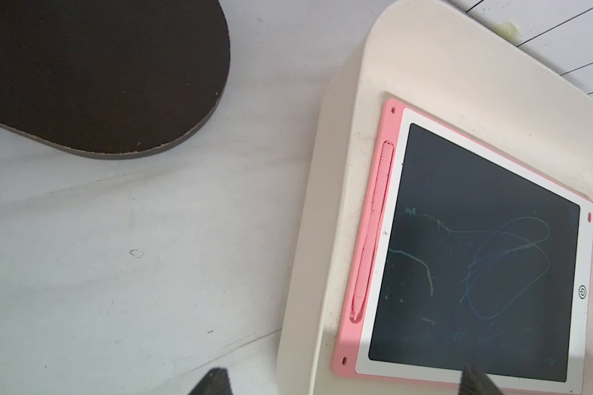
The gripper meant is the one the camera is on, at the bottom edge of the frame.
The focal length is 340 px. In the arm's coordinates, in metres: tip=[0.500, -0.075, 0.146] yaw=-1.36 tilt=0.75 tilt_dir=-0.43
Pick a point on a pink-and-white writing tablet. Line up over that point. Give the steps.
Pink-and-white writing tablet: at (475, 264)
Spot straight below the gripper: (235, 302)
Gap right in the image ~ 0.183 m
Gap up in the image ~ 0.014 m
Image right, in the arm's axes = (cos(yaw), sin(yaw)) = (cos(-1.36), sin(-1.36)) = (0.209, -0.978)
Image up, in the arm's axes = (-sin(yaw), cos(yaw)) = (0.978, 0.209)
Move = gap right * image right + gap up * image up = 0.183 * (0.209, -0.978) + 0.014 * (0.978, 0.209) = (0.052, -0.176) m
Target = tip + move = (0.500, -0.075) + (0.052, -0.176) = (0.552, -0.251) m
Distance to move = sqrt(0.052**2 + (-0.176)**2) = 0.184 m
Lined up already (within 0.02 m)? 0.184 >= 0.02, so no
